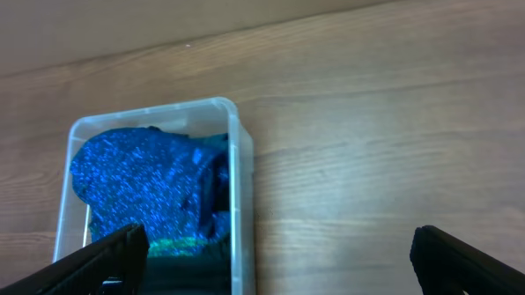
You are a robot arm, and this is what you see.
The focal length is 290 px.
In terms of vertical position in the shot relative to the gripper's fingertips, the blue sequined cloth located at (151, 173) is further up.
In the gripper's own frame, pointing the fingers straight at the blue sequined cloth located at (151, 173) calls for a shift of 168 millimeters left and 128 millimeters down.
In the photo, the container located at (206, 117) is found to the left of the gripper.
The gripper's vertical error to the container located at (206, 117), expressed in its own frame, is 83 millimeters down.
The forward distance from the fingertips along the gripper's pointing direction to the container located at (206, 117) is 329 millimeters.
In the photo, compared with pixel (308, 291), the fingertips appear higher.
